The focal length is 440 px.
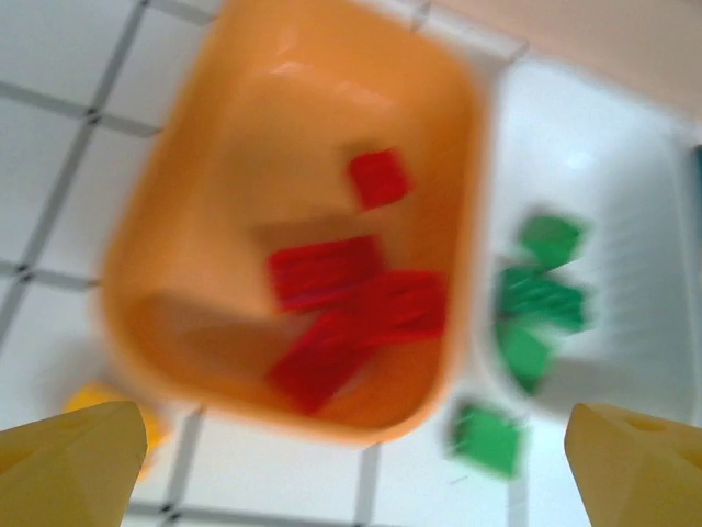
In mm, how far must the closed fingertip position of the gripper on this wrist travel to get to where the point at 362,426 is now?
107

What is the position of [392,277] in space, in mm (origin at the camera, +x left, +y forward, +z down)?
(-21, 214, 5)

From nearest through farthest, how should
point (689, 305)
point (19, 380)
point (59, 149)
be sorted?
1. point (19, 380)
2. point (59, 149)
3. point (689, 305)

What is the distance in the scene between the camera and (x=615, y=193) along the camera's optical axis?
354 millimetres

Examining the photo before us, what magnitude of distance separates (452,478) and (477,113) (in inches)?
8.74

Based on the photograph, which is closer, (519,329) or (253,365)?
(253,365)

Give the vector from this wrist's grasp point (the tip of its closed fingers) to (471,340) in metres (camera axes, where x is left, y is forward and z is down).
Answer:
(-0.059, 0.122, 0.003)

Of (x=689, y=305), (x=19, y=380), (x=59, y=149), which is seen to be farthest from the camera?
(x=689, y=305)

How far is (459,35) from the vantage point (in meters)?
0.37

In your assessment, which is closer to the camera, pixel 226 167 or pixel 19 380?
pixel 19 380

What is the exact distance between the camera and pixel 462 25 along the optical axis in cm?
37.6

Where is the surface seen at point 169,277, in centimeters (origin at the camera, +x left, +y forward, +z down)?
(9.7, 23.3, 0.6)

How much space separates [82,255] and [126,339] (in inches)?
3.60

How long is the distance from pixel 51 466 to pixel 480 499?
25.4 centimetres

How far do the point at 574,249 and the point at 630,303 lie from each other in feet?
0.23

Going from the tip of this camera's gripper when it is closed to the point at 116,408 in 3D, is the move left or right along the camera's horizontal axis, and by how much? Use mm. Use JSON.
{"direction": "left", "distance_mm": 47}

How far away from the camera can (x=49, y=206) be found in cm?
23.3

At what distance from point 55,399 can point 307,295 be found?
132 mm

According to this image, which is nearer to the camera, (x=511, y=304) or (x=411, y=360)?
(x=411, y=360)

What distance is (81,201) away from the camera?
0.24 metres

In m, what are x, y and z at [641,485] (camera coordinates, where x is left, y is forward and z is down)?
(-0.049, 0.072, 0.037)

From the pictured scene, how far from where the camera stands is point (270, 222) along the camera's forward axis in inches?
10.48

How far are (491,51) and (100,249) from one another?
0.35 metres

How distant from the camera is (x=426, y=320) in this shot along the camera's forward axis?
213 millimetres

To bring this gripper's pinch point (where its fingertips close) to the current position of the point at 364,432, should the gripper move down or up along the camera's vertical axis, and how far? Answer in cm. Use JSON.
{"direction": "down", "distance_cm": 3.7}

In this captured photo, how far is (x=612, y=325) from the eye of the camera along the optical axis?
0.32 m

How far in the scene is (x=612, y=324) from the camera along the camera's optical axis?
0.32 metres
